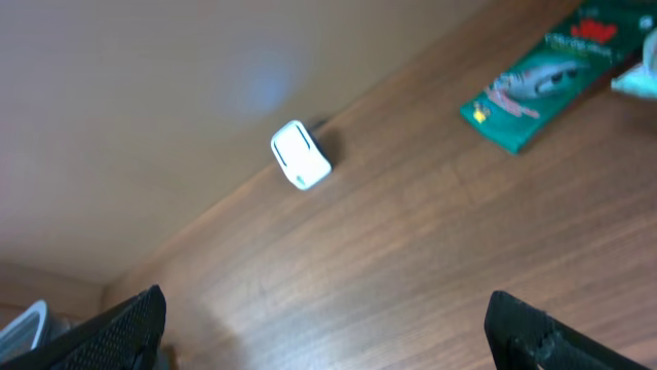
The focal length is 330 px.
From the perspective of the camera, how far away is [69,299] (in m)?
0.968

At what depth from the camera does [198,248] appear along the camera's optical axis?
87.5 centimetres

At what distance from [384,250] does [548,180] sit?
269mm

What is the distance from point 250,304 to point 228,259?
14.7 centimetres

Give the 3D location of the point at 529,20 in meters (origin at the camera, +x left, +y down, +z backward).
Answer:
(-0.386, -0.310, -0.623)

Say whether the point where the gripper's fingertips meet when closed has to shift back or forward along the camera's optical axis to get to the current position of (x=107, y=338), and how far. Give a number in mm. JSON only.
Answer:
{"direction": "back", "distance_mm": 24}

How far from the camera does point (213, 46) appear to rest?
62.1cm

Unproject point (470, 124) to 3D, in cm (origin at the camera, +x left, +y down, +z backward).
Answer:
(-25.9, -10.5, -59.0)

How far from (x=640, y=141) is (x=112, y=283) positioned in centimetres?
130.4

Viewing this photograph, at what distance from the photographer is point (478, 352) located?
429 millimetres

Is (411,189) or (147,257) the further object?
(147,257)

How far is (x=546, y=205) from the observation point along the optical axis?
0.464 metres

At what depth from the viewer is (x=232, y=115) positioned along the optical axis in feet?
2.425

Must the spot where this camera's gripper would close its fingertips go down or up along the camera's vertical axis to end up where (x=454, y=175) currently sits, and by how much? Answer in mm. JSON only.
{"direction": "up", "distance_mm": 50}

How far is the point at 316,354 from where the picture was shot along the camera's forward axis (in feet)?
1.813

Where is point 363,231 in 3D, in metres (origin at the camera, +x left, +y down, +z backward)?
(-0.071, 0.087, -0.612)

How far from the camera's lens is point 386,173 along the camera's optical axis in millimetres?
645

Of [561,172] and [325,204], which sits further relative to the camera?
[325,204]

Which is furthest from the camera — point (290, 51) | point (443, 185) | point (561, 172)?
point (290, 51)

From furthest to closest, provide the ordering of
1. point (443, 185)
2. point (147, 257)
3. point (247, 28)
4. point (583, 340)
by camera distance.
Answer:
point (147, 257) > point (247, 28) > point (443, 185) > point (583, 340)

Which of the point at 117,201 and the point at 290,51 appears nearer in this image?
the point at 290,51

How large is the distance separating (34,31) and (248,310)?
61.1cm

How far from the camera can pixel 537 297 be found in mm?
421

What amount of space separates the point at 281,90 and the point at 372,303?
47.0cm

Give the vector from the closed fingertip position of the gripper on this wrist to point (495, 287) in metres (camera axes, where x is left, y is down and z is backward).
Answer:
(-0.233, 0.106, -0.358)

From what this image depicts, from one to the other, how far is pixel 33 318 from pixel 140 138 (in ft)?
1.320

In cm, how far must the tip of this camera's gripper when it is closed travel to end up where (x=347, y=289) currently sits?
50.5
